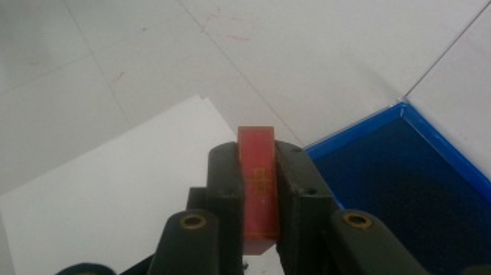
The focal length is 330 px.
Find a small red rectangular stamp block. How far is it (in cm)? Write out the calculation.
Pixel: (255, 139)
Endpoints: (255, 126), (261, 253)
Size in the image = √((261 − 255)² + (253 − 126)²) = 127 px
Actual size ≈ 3.9 cm
Distance from the camera = focal length × actual size / size in the image = 330 × 3.9 / 127 = 10.1 cm
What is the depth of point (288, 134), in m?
0.219
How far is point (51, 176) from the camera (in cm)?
21.7
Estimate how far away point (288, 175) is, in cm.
8.4
